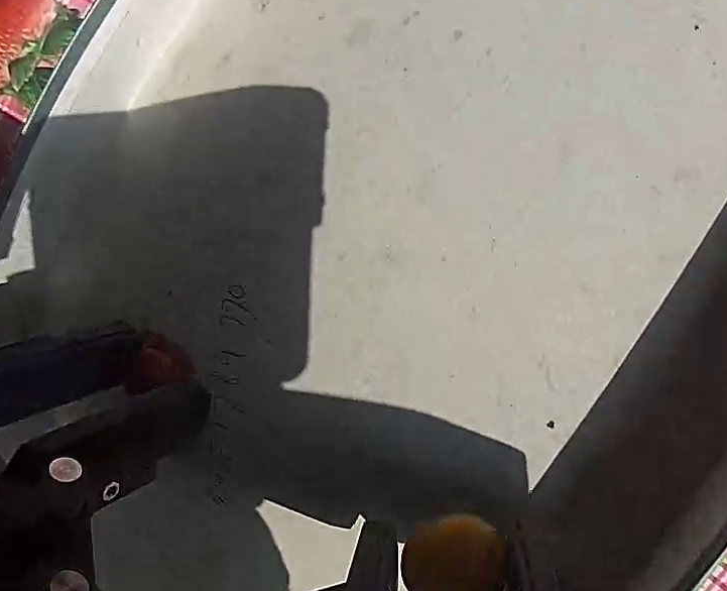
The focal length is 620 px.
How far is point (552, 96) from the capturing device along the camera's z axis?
0.141 metres

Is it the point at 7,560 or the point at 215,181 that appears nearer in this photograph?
the point at 7,560

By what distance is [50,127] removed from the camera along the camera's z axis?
0.175 m

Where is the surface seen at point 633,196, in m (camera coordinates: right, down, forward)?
(0.060, -0.024, 0.130)

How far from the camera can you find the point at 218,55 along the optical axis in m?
0.185

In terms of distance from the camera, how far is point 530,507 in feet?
0.430

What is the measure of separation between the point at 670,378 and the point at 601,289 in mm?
25

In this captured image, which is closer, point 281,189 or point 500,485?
point 500,485

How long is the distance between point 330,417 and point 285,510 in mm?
29

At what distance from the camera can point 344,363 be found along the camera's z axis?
6.06 inches

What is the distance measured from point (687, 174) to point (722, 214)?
12 mm

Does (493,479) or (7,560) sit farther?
(493,479)

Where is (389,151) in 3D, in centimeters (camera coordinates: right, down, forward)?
(0.6, -3.7, 15.6)

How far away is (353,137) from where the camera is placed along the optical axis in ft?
0.527

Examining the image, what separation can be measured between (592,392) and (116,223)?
154 millimetres

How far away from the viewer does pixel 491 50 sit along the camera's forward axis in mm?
148

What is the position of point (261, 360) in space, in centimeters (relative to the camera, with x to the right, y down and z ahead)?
(-2.7, 1.7, 16.4)

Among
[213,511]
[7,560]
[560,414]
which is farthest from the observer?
[213,511]

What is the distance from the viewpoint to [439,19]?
0.155m

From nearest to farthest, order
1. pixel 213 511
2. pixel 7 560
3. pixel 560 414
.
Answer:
pixel 7 560, pixel 560 414, pixel 213 511

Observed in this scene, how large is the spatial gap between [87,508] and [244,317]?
7.5 cm

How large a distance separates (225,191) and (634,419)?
0.125m

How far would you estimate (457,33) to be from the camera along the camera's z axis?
0.153 metres
